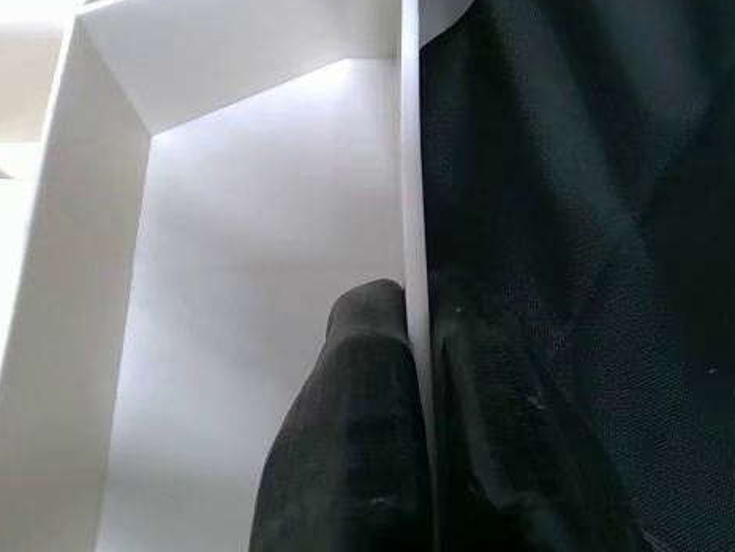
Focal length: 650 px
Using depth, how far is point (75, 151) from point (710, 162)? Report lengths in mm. 136 mm
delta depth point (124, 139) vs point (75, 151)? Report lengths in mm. 20 mm
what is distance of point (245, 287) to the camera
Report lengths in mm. 139 mm
